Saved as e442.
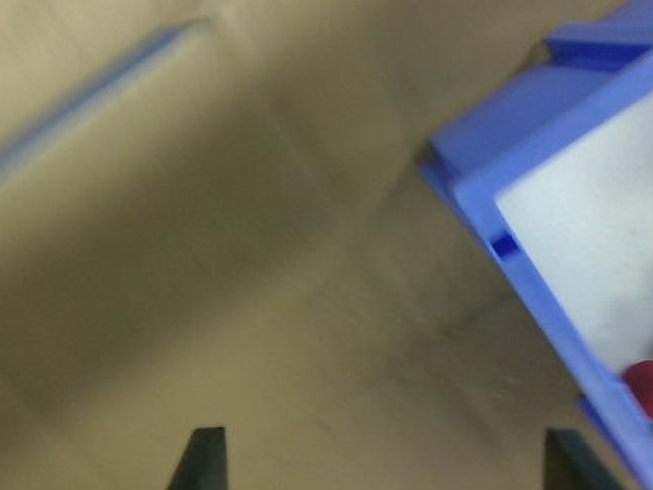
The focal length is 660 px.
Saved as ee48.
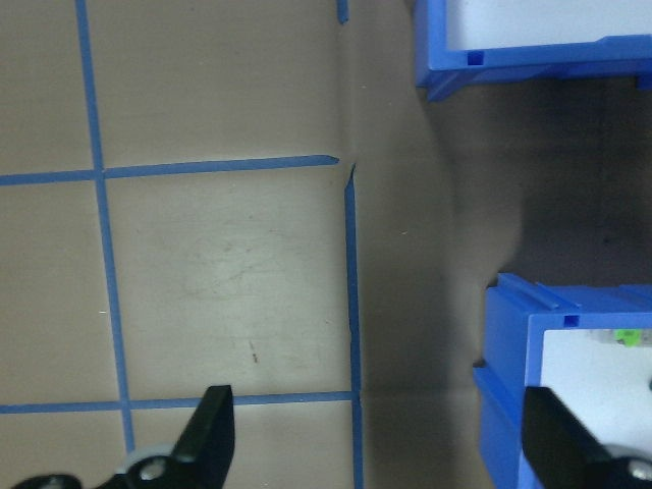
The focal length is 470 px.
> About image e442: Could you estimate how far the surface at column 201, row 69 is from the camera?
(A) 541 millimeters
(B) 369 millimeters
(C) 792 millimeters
(B) 369 millimeters
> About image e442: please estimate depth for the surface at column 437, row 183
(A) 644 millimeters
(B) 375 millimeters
(B) 375 millimeters
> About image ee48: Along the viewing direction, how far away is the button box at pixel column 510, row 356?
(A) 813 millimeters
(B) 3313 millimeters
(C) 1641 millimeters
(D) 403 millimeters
(D) 403 millimeters
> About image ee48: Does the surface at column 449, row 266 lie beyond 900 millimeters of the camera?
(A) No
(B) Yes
(A) No
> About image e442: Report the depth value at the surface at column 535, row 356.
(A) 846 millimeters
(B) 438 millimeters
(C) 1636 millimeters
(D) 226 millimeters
(B) 438 millimeters
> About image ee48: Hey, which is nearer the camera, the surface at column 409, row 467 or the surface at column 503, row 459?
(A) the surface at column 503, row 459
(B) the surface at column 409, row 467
(A) the surface at column 503, row 459
